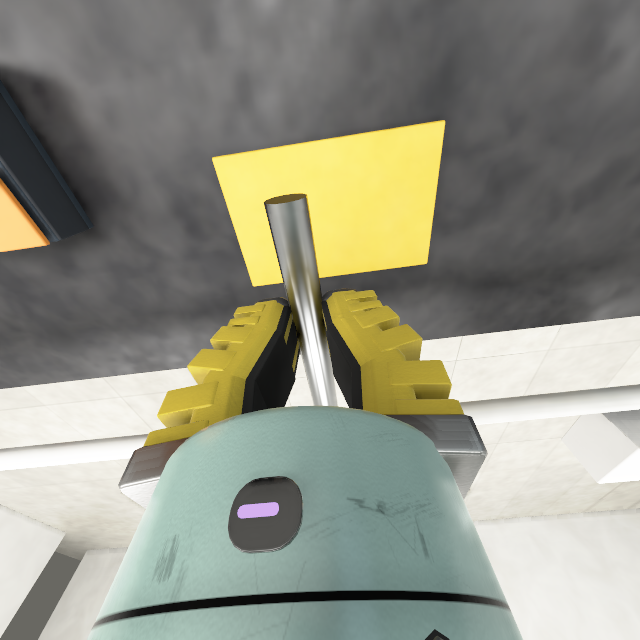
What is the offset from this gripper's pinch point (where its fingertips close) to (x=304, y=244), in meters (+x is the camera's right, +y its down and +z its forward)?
(-0.001, -0.035, -0.024)

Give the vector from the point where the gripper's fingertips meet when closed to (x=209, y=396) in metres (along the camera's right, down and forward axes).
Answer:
(-0.027, 0.016, -0.046)

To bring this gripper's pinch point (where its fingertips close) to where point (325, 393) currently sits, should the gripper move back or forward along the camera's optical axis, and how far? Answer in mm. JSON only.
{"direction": "forward", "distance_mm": 28}

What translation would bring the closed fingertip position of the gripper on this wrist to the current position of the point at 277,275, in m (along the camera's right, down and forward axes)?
(-0.048, -0.062, 0.191)

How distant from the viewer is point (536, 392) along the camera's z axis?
1.92 meters

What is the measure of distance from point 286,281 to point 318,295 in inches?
0.61

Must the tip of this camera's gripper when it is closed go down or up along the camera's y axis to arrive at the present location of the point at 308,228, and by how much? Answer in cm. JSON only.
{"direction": "up", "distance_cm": 4.1}

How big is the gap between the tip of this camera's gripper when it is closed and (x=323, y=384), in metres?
0.04

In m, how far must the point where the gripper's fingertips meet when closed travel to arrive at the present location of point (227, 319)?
0.26

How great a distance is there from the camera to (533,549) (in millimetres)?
3308

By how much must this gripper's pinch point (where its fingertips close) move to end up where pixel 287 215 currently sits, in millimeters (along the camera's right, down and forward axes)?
(-7, -43, -31)

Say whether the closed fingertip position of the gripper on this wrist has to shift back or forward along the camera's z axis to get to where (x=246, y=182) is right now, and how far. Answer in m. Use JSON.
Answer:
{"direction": "forward", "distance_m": 0.131}

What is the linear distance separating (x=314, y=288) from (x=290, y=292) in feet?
0.03

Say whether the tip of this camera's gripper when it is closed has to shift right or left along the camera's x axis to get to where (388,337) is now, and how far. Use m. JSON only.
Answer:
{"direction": "right", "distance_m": 0.027}

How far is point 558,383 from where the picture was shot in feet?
6.10

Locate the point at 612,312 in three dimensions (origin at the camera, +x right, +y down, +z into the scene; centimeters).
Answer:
(42.5, -1.1, 36.1)

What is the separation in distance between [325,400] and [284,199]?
0.363 ft

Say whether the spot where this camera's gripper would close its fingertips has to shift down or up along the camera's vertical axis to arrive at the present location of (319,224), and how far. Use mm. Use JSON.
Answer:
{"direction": "up", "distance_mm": 112}

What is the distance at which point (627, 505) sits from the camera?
3424mm

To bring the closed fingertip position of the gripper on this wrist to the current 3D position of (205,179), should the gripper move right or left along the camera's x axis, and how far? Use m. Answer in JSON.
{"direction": "left", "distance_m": 0.110}
